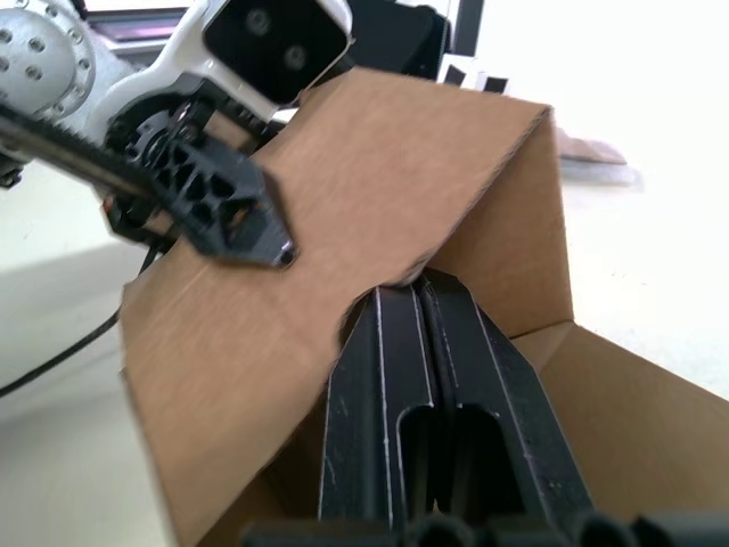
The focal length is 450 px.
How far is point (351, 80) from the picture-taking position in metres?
0.136

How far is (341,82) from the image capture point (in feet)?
0.460

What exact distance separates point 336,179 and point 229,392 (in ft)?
0.181

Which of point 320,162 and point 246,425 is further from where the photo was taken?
point 320,162

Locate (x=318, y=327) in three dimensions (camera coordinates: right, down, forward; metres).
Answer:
(-0.009, 0.011, 0.090)

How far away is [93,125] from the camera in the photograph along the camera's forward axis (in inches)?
6.26

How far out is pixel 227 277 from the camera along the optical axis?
11.2cm

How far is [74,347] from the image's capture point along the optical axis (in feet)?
0.927

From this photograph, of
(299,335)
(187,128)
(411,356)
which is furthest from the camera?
(187,128)

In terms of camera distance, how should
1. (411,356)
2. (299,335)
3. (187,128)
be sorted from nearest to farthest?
(411,356) → (299,335) → (187,128)

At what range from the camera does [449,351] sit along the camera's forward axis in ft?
0.216

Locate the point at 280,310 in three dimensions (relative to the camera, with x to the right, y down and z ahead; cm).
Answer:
(-1.8, 0.8, 9.7)

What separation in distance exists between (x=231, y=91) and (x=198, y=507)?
133 mm

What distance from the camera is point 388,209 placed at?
0.315 ft

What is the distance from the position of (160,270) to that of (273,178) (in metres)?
0.046

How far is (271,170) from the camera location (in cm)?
13.0

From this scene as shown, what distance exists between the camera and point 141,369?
0.365 ft

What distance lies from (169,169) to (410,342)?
0.315 ft

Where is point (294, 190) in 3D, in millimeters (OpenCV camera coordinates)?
(-18, -21, 118)

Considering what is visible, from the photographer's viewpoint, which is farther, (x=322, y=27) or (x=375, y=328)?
(x=322, y=27)

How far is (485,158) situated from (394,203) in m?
0.021

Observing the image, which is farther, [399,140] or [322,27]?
[322,27]

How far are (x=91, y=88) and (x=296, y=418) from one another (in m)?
0.168
